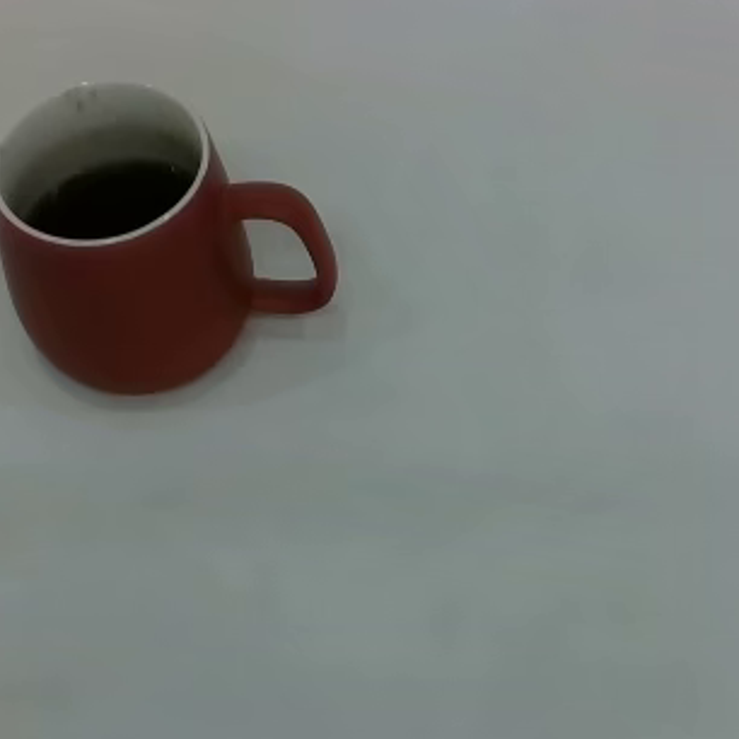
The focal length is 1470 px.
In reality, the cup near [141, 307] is 8.4 centimeters wide.
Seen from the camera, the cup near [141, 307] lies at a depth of 48.7 centimeters.
